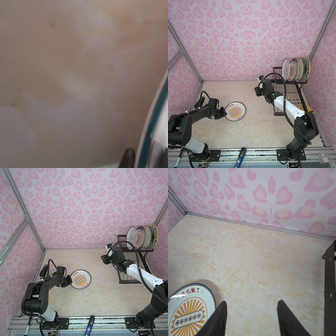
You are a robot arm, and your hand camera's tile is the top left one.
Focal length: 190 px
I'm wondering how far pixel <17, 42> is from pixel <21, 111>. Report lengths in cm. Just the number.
2.5
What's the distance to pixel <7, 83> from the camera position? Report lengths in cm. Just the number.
8.2
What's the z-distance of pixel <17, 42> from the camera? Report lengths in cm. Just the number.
7.6
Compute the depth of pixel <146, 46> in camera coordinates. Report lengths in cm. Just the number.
8.3
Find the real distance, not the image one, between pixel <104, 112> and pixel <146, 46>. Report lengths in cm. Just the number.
3.5
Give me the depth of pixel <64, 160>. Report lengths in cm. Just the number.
9.9
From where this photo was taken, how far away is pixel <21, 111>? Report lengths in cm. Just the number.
8.6
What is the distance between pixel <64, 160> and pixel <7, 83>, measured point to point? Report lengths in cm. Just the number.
4.1
